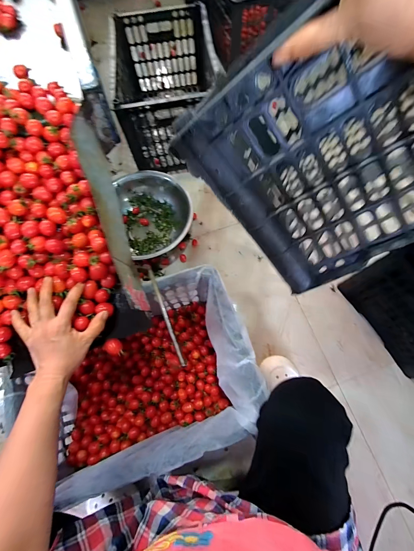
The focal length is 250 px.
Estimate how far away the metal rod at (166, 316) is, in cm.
38.9
